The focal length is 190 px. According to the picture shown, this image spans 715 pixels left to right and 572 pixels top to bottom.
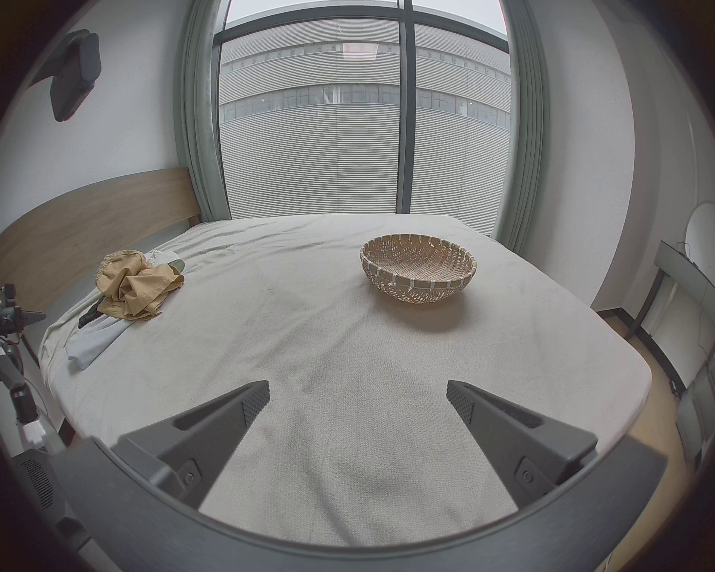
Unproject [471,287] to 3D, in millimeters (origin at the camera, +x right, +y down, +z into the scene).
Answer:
(298, 2, 456)

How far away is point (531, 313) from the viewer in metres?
0.355

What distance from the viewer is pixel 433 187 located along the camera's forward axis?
1278 millimetres

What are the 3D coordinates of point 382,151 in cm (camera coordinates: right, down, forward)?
(19.0, -99.9, 124.2)

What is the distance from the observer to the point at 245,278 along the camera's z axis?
1.658ft

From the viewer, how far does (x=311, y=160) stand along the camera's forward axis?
125.6cm

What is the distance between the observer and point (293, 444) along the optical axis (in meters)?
0.173

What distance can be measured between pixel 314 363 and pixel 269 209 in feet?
4.953

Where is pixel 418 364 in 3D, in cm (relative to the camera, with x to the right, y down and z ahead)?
(9.2, 11.6, 27.1)

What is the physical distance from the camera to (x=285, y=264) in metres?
0.577

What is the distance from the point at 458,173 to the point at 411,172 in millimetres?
379

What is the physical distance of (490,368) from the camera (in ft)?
0.824

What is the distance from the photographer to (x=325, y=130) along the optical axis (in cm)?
115.1

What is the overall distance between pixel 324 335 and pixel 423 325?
180 millimetres

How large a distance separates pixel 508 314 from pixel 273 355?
1.584 ft

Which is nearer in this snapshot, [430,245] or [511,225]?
[430,245]

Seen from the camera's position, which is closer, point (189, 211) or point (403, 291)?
point (403, 291)

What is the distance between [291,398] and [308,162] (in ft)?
4.973

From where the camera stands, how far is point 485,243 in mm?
761

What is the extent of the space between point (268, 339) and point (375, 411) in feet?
0.714

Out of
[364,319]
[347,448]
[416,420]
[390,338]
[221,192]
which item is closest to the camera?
[347,448]

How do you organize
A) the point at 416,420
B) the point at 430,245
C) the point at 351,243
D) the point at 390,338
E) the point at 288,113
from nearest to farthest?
the point at 416,420, the point at 390,338, the point at 430,245, the point at 351,243, the point at 288,113

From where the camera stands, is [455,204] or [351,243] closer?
[351,243]
